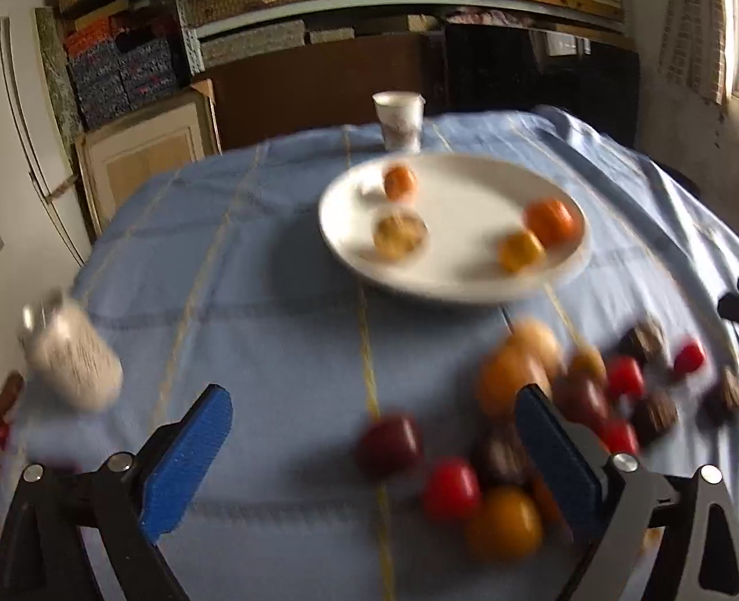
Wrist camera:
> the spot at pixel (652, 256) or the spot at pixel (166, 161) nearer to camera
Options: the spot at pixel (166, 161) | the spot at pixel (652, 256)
the spot at pixel (652, 256)
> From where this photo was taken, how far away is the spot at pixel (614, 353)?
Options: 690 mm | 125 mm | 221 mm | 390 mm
221 mm
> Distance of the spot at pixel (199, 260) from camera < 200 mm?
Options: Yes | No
No
